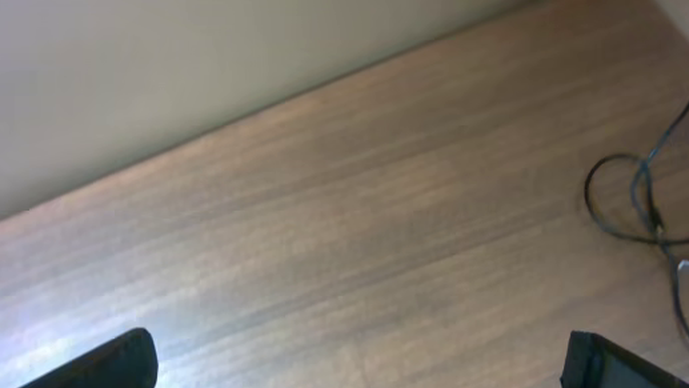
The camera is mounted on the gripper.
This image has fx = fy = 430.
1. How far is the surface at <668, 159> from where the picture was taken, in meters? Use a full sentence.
From the lens, the surface at <668, 159> is about 0.436 m away.
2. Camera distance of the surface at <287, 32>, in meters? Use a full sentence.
The surface at <287, 32> is at a depth of 0.452 m.
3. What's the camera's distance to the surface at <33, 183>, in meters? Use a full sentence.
The camera sees the surface at <33, 183> at a depth of 0.517 m.
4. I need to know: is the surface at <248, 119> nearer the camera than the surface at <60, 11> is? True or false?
False.
